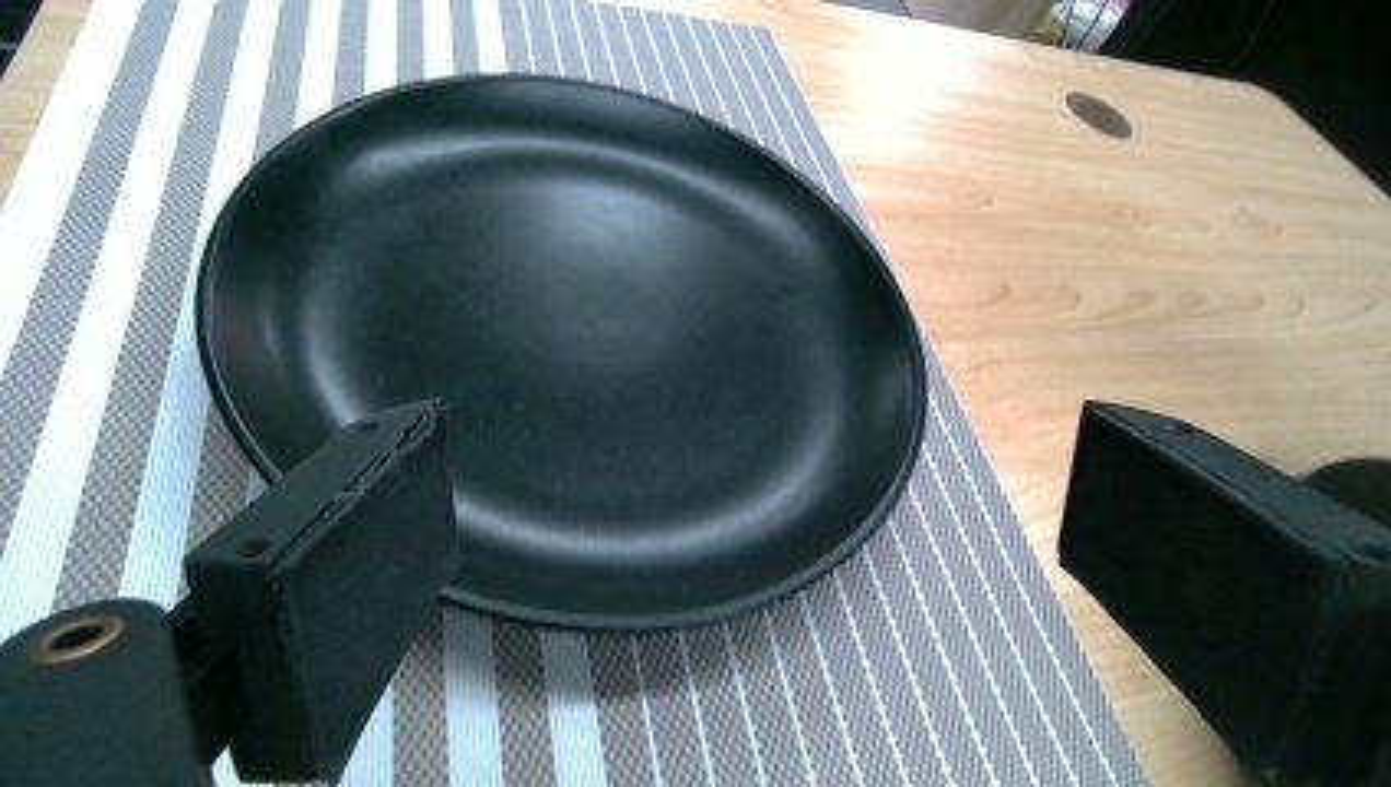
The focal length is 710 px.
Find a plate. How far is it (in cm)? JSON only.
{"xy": [519, 247], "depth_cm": 24.2}
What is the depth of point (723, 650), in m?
0.187
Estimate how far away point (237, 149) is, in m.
0.238
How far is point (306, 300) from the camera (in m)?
0.199
